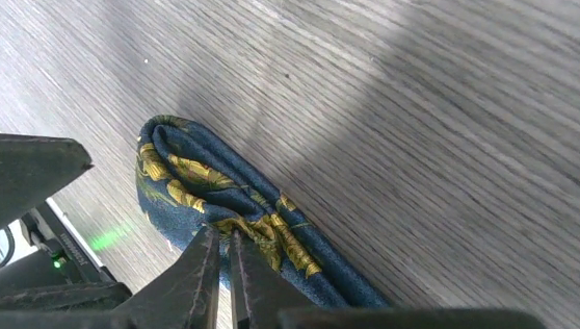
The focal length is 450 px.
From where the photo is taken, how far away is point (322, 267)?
12.9 centimetres

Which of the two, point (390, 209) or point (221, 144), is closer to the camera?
point (390, 209)

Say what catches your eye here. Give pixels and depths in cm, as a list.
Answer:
- fabric (226, 228): 13.4 cm

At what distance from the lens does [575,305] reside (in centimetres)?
9.4

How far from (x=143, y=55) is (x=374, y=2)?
0.097 metres

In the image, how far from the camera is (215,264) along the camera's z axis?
0.120 m

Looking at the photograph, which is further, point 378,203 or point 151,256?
point 151,256

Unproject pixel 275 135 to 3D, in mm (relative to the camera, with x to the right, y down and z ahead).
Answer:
(-5, -8, 132)

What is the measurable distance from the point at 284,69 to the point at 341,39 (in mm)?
20

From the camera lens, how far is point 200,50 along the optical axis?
0.461ft

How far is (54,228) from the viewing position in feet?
1.059

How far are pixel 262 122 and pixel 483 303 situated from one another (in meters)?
0.073

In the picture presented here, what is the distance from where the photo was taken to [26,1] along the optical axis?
217 millimetres

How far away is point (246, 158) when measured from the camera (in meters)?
0.145

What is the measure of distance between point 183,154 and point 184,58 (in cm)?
3.2

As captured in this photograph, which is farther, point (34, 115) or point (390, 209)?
point (34, 115)

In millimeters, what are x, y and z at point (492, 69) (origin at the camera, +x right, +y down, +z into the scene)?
(36, -17, 88)

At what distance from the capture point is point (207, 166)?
0.472 feet
